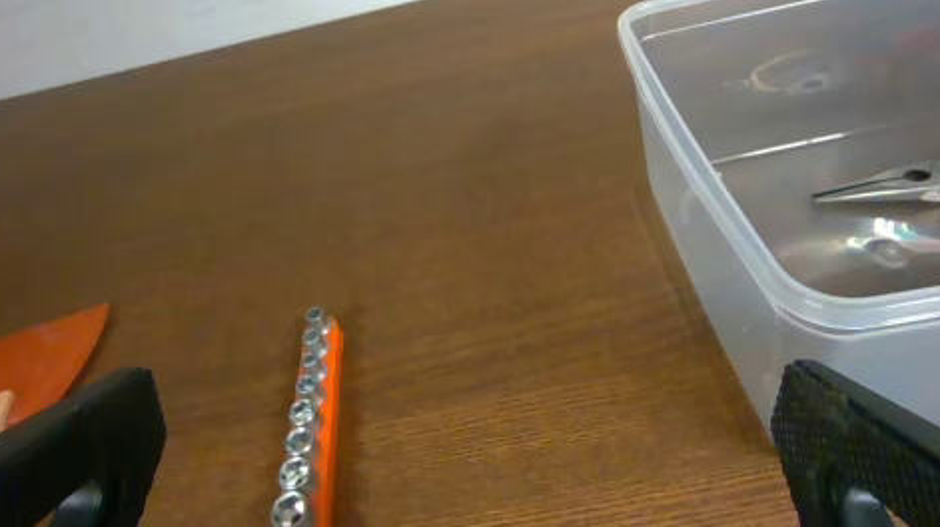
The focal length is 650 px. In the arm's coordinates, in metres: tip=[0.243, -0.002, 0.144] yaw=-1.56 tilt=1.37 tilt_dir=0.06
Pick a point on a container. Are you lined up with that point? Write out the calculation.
Container: pixel (827, 70)
Spot straight below the gripper: below the picture
Offset right in the picture ≈ 0.156 m
Offset up in the picture ≈ 0.228 m
Picture right, in the arm's axes = (cos(yaw), sin(yaw)) = (cos(-1.56), sin(-1.56)) = (0.011, -1.000)
Picture up, in the arm's axes = (-sin(yaw), cos(yaw)) = (1.000, 0.011)
Move = offset right × picture right + offset up × picture up = 0.156 × (0.011, -1.000) + 0.228 × (1.000, 0.011) = (0.230, -0.153) m
Target = tip + move = (0.243, -0.002) + (0.230, -0.153) = (0.473, -0.155) m
Length of the move = √(0.230² + (-0.153)²) = 0.276 m
Lined up (within 0.02 m)? 0.276 ≥ 0.02, so no
